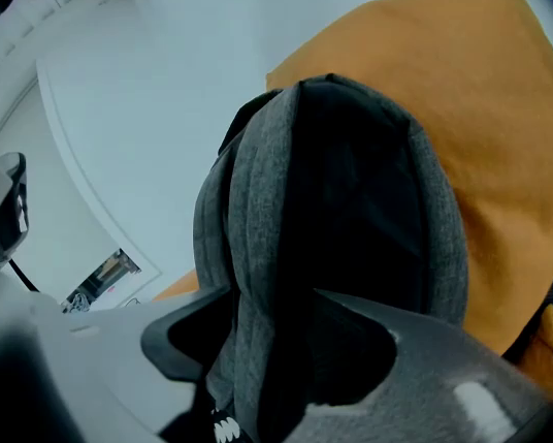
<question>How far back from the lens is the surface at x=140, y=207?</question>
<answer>It's about 833 mm away.</answer>
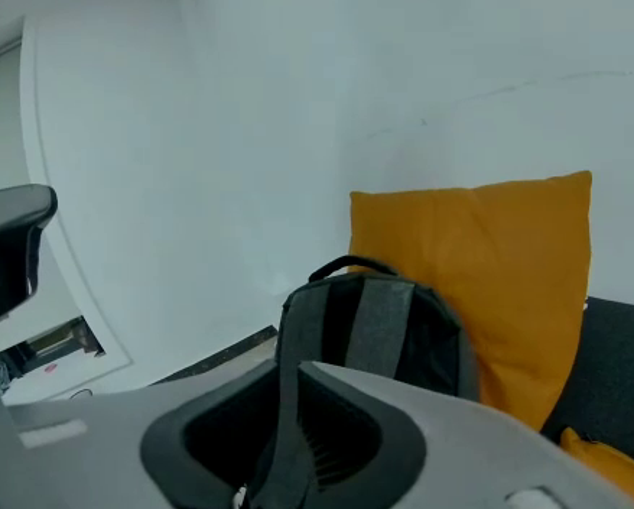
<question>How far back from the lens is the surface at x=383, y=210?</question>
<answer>It's about 375 mm away.</answer>
